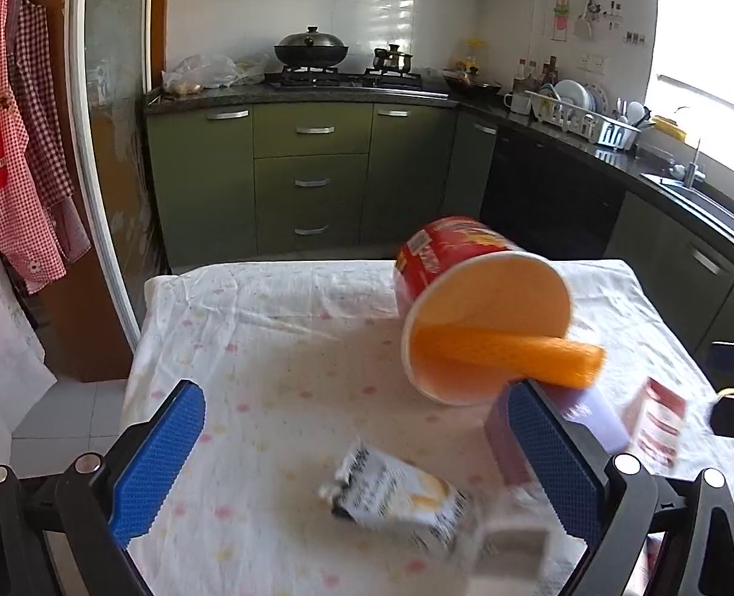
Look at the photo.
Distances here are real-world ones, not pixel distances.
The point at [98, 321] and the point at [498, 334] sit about 104 cm from each other.
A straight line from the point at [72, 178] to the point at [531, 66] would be 191 cm long.
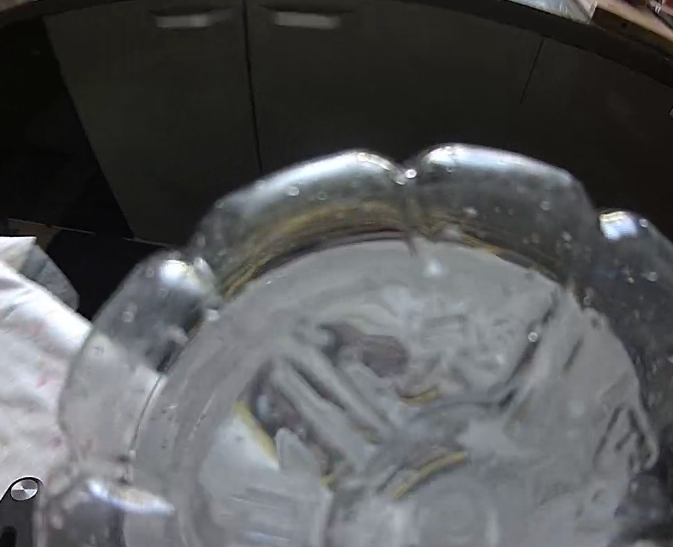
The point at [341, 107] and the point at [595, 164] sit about 43 cm from each other.
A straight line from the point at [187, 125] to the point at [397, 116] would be 37 cm long.
